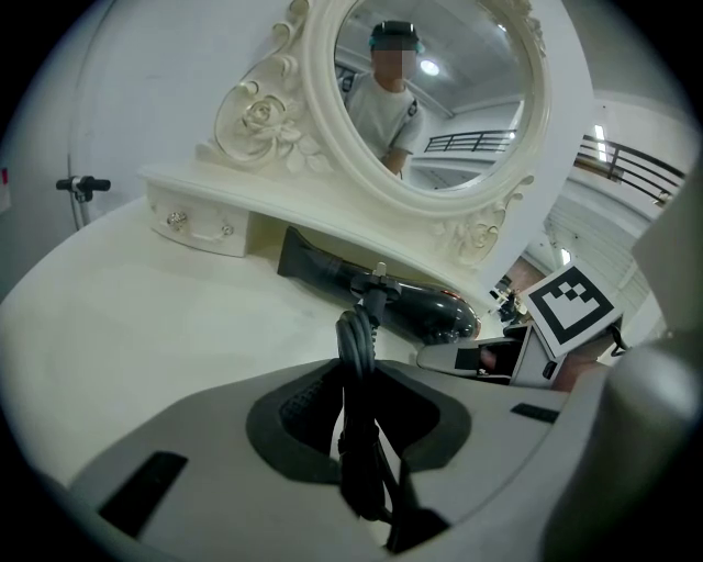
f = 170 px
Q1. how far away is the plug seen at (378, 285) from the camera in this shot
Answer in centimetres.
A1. About 12.3 centimetres from the camera.

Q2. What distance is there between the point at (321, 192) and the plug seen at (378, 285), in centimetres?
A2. roughly 22.4 centimetres

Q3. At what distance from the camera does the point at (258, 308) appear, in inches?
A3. It's about 6.6 inches away.

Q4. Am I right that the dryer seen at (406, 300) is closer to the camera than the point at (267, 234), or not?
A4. yep

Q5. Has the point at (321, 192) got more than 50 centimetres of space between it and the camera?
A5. nope

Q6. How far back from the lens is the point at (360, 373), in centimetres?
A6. Around 9.3 centimetres.

